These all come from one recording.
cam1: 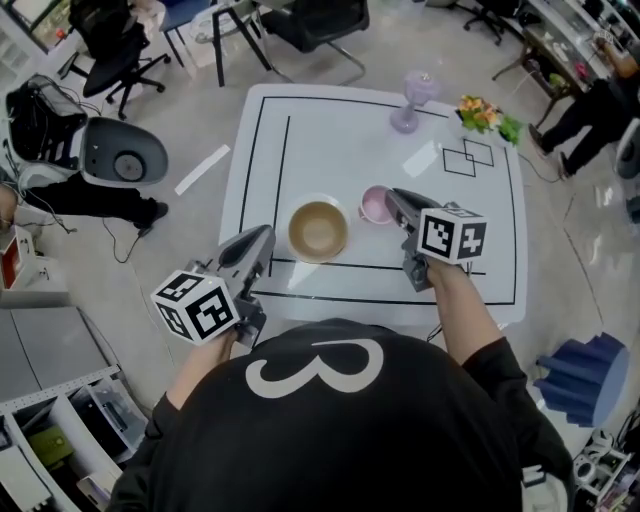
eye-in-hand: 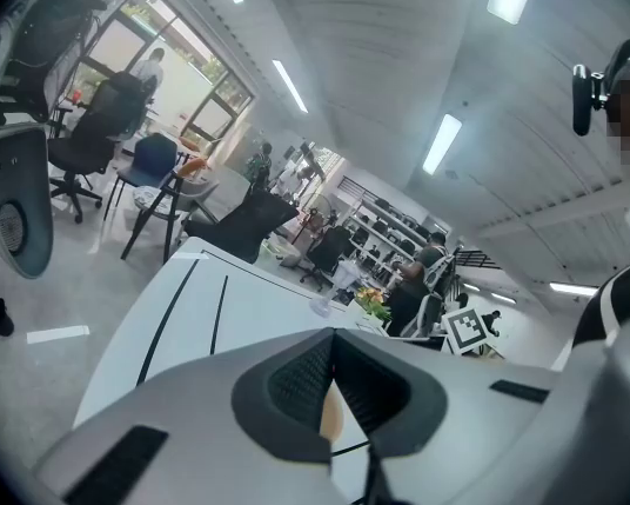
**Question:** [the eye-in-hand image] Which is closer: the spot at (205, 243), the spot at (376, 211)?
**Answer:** That would be the spot at (205, 243).

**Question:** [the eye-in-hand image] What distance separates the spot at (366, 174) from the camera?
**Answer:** It's roughly 12.3 feet from the lens.

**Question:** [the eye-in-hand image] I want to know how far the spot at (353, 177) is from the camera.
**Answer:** 12.6 feet or so.

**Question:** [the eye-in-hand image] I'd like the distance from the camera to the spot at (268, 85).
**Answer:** Estimated at 10.2 feet.

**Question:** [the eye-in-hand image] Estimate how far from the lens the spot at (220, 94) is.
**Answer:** Around 9.2 feet.

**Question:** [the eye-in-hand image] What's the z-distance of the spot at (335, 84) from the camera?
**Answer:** Close to 6.7 feet.

